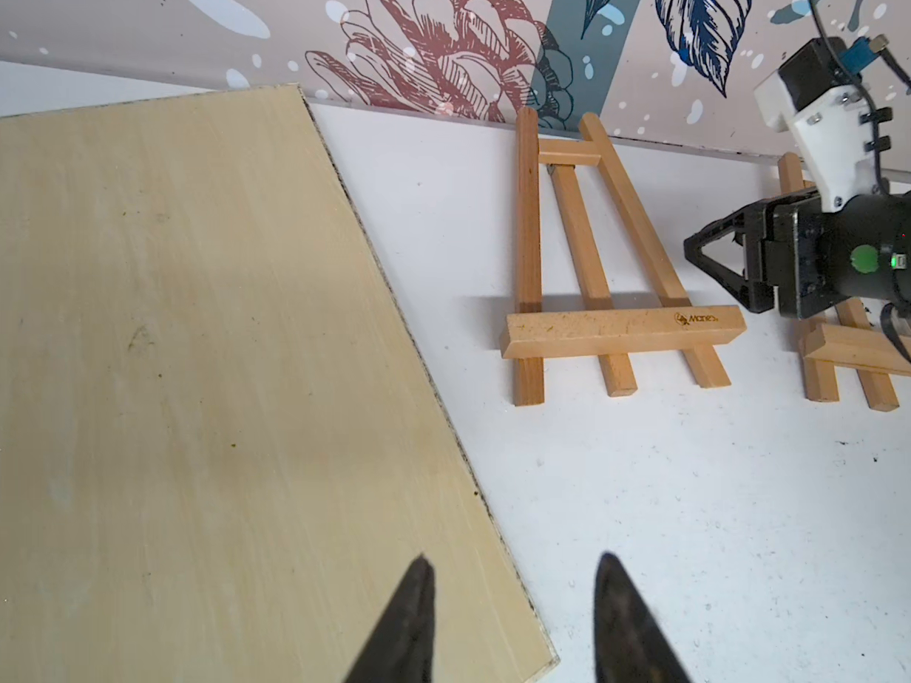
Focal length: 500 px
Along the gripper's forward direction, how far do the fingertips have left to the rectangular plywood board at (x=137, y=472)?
0.134m

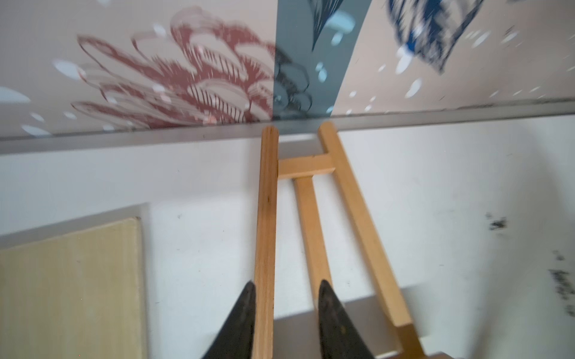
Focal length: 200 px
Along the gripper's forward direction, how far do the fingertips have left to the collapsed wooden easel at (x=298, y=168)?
0.131m

